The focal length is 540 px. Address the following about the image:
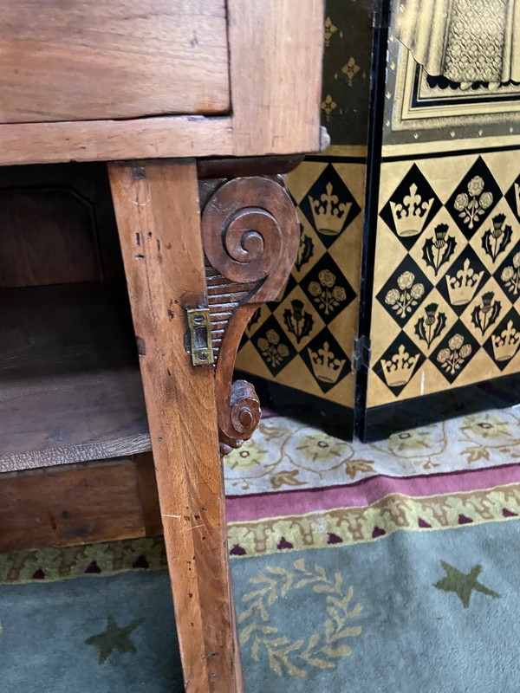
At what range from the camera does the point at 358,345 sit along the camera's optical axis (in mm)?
1163

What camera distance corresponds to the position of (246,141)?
0.38 metres

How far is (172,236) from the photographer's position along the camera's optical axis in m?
0.42

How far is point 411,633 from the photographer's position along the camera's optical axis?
2.66ft

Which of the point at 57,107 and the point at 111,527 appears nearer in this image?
the point at 57,107

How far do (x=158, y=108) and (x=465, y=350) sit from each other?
1068 millimetres

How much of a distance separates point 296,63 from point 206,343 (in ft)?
0.73

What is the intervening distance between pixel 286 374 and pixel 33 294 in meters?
0.66

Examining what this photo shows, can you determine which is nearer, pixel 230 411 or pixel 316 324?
pixel 230 411

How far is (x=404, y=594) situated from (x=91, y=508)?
55cm

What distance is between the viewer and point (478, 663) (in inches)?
30.2

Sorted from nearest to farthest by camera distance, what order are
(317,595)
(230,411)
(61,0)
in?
(61,0), (230,411), (317,595)

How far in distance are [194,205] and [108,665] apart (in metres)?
0.70

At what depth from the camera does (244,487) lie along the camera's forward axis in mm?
1133

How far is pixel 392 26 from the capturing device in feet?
3.03

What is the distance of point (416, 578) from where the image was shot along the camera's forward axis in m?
0.90

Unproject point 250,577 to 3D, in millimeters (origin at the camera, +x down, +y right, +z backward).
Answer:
(395, -17, -916)

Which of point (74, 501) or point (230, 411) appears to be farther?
point (74, 501)

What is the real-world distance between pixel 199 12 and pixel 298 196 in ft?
2.62

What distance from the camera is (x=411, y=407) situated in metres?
1.28

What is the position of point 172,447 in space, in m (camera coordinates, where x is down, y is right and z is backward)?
(0.09, -0.08, -0.49)

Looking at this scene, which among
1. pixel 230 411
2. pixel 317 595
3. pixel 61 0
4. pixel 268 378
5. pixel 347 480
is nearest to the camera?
pixel 61 0

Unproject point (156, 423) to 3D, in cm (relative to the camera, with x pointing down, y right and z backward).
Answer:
(7, -9, -48)
